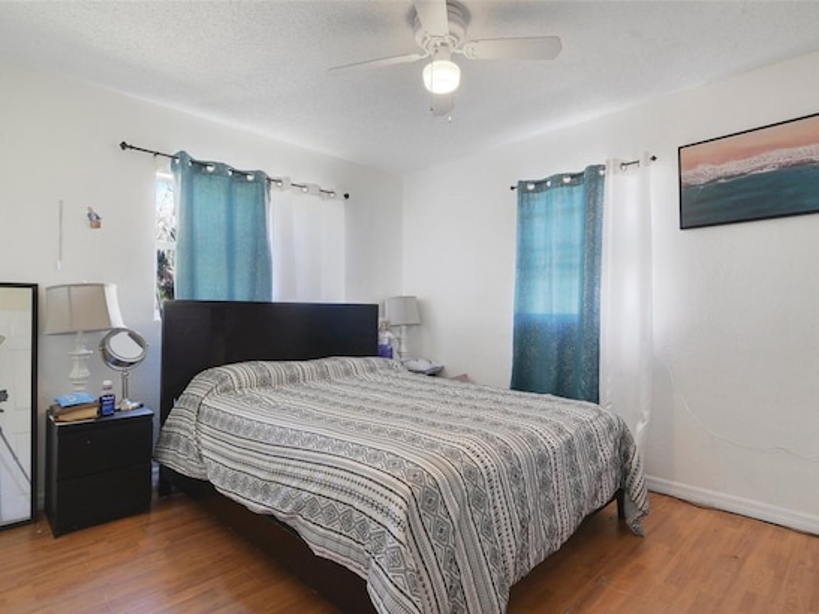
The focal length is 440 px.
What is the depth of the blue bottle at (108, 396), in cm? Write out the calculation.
Opposite edges: (107, 379), (107, 416)
Real size ≈ 20.9 cm
Size in pixels = 416 - 379 = 37 px
Depth = focal length · real size / size in pixels = 440 · 20.9 / 37 = 248.5 cm
